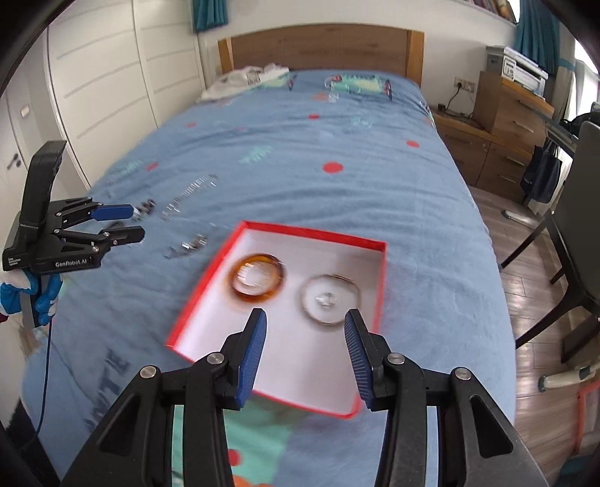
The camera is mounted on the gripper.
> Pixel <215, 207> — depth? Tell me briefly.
39.7 centimeters.
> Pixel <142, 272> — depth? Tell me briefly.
31.3 centimeters.
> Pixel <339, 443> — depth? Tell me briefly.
16.2 centimeters.
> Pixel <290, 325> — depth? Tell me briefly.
25.5 centimeters.
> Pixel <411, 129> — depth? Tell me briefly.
66.8 centimeters.
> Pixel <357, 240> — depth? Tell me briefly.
28.1 centimeters.
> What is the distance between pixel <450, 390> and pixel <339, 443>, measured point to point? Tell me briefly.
Straight line: 17.0 centimeters.
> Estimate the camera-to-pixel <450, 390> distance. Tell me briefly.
I'd estimate 5.6 centimeters.
